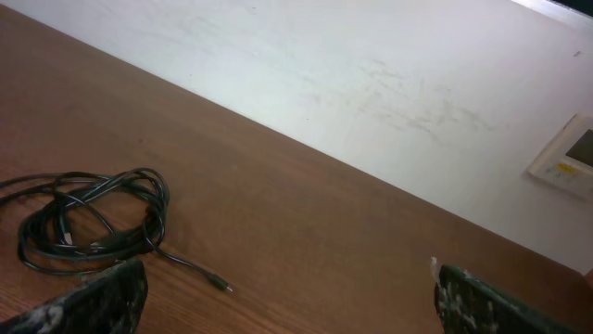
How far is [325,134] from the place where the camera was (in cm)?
61.7

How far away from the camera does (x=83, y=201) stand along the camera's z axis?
29.4cm

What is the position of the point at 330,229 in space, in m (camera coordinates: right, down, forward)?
(0.051, 0.088, 0.419)

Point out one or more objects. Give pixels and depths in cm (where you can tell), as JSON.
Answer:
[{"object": "pale panel", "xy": [571, 157], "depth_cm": 52.2}, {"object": "cables", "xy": [89, 223]}]

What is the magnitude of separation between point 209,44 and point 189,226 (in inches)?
16.23

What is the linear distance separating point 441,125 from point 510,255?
0.278 meters

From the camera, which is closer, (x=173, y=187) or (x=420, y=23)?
(x=173, y=187)

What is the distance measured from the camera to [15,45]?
52.0 centimetres

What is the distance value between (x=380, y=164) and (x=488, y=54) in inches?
10.42

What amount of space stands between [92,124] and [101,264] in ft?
0.793

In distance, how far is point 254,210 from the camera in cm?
39.3

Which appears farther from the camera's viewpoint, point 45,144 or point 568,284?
point 568,284

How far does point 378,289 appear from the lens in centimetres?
35.6

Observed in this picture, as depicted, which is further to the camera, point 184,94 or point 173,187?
point 184,94

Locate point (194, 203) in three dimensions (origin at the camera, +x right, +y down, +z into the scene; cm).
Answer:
(-12.0, 4.5, 36.0)

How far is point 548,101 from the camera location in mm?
506

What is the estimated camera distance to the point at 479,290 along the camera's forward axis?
2.91 inches

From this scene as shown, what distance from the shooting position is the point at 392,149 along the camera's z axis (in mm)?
599
